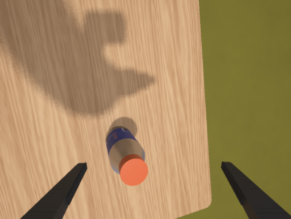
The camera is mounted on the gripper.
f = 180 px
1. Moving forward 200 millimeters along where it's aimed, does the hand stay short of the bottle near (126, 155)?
No.
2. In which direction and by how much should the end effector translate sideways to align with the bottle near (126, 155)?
Left: 1.1 inches.
